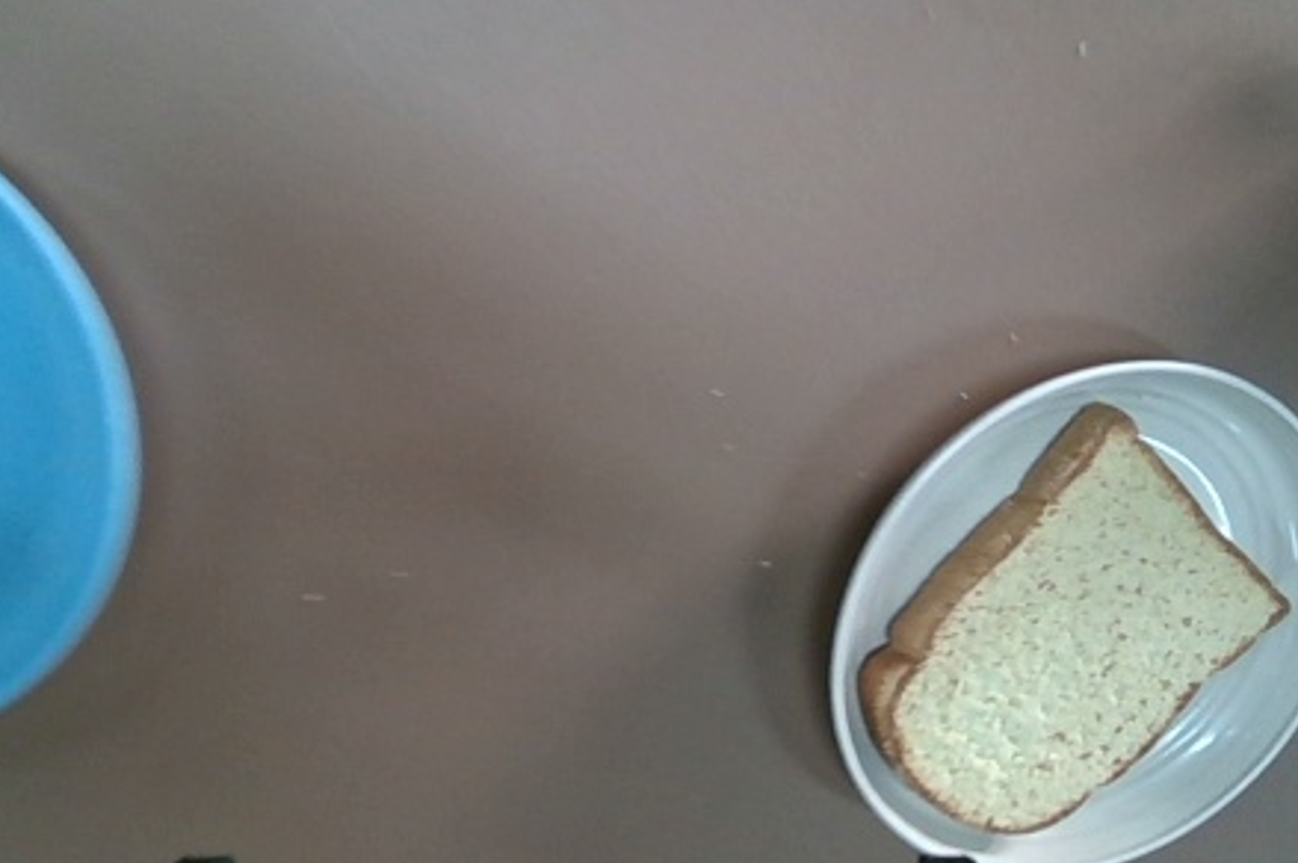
Looking at the picture, what's the actual width of the slice at (1054, 642)? Reply in plain English. Around 5.5 in across.
distance camera the slice at (1054, 642)
Reply in plain English. Maybe 15.9 in.
